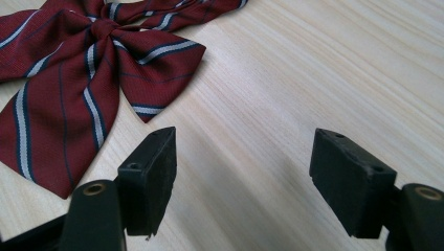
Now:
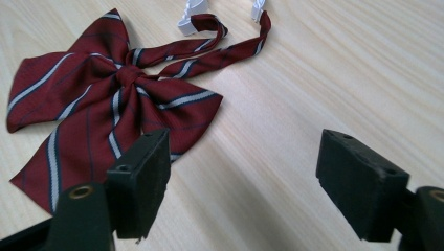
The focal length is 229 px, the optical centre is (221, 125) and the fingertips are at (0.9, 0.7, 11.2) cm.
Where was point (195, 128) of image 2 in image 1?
[176, 79]
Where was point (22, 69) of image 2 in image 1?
out of view
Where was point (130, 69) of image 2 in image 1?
[105, 22]
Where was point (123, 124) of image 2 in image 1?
[98, 79]
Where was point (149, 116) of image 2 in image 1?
[126, 69]
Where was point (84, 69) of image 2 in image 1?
[56, 25]
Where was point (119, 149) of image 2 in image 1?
[95, 105]
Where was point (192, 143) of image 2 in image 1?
[173, 97]
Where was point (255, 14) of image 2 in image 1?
out of view
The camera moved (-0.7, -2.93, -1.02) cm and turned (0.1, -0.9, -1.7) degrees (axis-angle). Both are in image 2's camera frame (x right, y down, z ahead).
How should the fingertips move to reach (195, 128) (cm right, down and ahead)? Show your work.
Match in image 1: (176, 79)
Lens distortion: small
Without the rotation = (176, 79) rotated by (-0.1, 0.9, 1.7) degrees = (181, 78)
Shift in y = 78 - 128 = -50 px
Pixels from centre = 78 - 125 = -47 px
Depth = (focal length * move down - pixels from centre * move ahead) / shift = (229 * (-2.93) - (-47) * (-1.02)) / (-50) = (-670.97 - 47.94) / (-50) = -718.91 / (-50) = 14.4 cm
Right of the camera = (x - centre x) * depth / focal length = (195 - 221) * 14.4 / 229 = -1.6 cm
Down from the camera = (y - centre y) * depth / focal length = (128 - 125) * 14.4 / 229 = 0.2 cm
Offset = (right, down, depth) - fingertips = (-1.6, 0.2, 14.4) - (0.9, 0.7, 11.2) = (-2.5, -0.5, 3.2) cm
Between the fingers? no
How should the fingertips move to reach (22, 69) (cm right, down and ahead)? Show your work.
Match in image 1: out of view, so can't triangulate
Depth by eye: about 17.2 cm
Right of the camera: about -15.2 cm
Down from the camera: about -4.3 cm
Offset = (right, down, depth) - fingertips = (-15.2, -4.3, 17.2) - (0.9, 0.7, 11.2) = (-16.1, -5.0, 6.0) cm
Between the fingers? no
